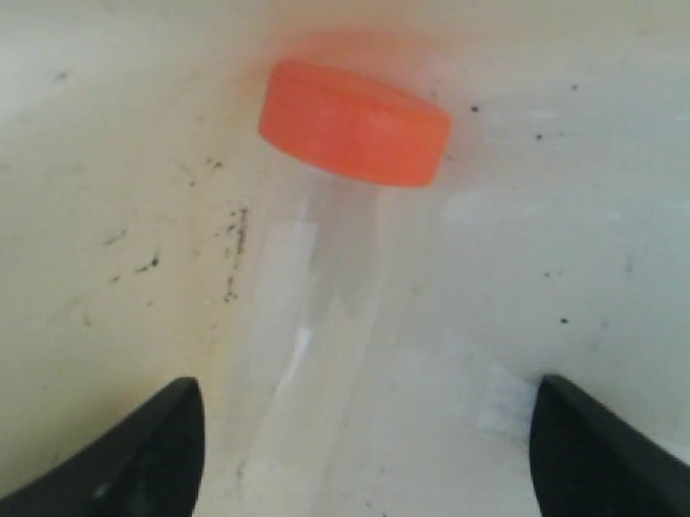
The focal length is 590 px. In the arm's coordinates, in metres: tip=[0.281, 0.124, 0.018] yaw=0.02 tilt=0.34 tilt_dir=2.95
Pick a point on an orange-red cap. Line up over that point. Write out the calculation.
Orange-red cap: at (354, 122)
Going straight down, the gripper lands at: (389, 388)
Error right in the image: about -0.001 m
Error up in the image: about 0.059 m
Image right, in the arm's axes = (cos(yaw), sin(yaw)) = (cos(0.02), sin(0.02)) = (1.000, 0.020)
Image up, in the arm's axes = (-sin(yaw), cos(yaw)) = (-0.020, 1.000)
Move = error right * image right + error up * image up = -0.001 * (1.000, 0.020) + 0.059 * (-0.020, 1.000) = (-0.002, 0.059) m
Target = tip + move = (0.281, 0.124) + (-0.002, 0.059) = (0.279, 0.183) m
Distance to move = sqrt((-0.002)^2 + 0.059^2) = 0.059 m
Already lined up (within 0.02 m)? 0.059 >= 0.02, so no
